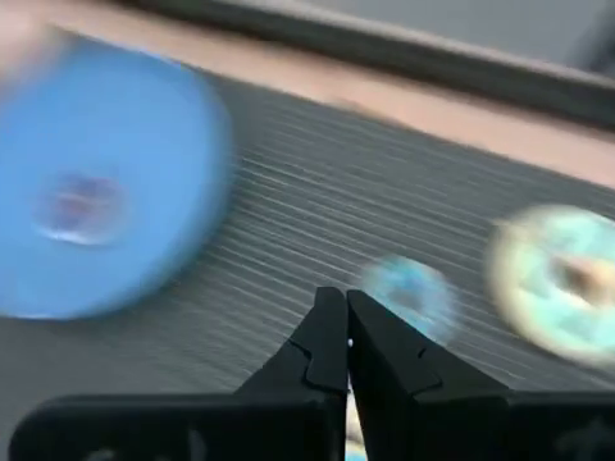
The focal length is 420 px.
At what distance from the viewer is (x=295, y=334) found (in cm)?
7.9

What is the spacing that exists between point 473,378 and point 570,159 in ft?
0.877

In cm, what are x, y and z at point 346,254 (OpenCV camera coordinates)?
(2.5, 1.5, 26.6)

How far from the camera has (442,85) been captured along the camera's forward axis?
300 mm

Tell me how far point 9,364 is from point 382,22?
0.353m

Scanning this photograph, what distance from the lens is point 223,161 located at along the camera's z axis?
11.66 inches

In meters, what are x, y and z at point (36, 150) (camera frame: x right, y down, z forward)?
(-0.203, -0.060, 0.311)

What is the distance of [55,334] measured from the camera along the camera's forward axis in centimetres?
26.5

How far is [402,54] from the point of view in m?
0.306

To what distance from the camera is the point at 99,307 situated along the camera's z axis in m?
0.263

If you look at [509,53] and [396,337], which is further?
[509,53]

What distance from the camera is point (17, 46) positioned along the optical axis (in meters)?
0.359

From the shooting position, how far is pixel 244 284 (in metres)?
0.265

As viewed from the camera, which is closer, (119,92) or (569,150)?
(569,150)

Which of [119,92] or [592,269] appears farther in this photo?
[119,92]

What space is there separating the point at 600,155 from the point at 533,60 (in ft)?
0.261

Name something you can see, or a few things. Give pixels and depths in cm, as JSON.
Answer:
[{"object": "tiny blue donut", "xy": [406, 291], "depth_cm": 25.2}, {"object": "light blue donut", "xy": [579, 284], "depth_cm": 23.0}]

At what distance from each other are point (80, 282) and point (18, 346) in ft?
0.195
